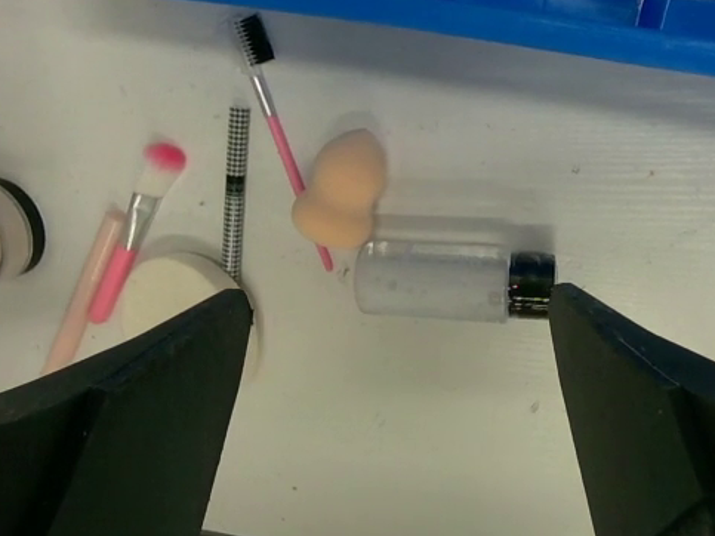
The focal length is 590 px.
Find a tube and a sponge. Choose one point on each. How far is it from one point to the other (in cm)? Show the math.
Tube: pixel (438, 279), depth ≈ 26.0 cm
Sponge: pixel (339, 184), depth ≈ 26.2 cm
Offset across the image ≈ 6.1 cm
Depth offset = 26.2 − 26.0 = 0.2 cm
Distance = √(offset across the image² + depth offset²) = √(6.1² + 0.2²) = 6.1 cm
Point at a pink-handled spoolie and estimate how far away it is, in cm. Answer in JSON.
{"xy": [271, 114], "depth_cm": 29.2}
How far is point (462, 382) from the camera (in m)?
0.30
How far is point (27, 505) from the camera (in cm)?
6.6
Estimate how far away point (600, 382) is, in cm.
10.9
